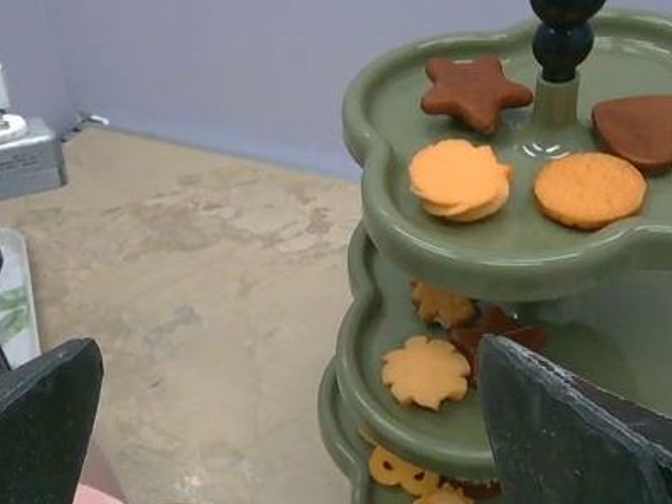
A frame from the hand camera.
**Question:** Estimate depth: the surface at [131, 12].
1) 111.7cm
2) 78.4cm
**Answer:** 2

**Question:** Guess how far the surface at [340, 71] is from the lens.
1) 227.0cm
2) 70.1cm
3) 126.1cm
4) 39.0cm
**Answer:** 2

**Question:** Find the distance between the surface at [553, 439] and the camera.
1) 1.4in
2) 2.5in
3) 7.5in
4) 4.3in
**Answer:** 4

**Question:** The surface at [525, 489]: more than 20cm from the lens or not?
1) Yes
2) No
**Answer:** 2

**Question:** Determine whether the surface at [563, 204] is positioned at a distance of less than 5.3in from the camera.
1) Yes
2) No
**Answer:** 2

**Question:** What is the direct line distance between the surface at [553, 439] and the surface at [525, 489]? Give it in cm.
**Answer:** 1.8cm

